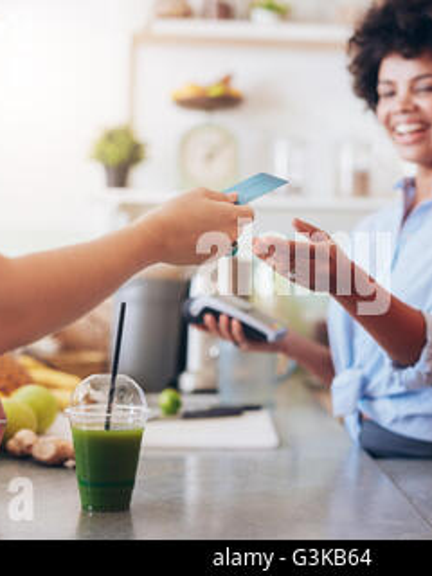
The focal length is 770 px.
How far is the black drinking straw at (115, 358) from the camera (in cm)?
84.3
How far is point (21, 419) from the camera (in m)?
1.136
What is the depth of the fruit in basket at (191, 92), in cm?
252.1
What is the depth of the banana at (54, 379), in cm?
176.4
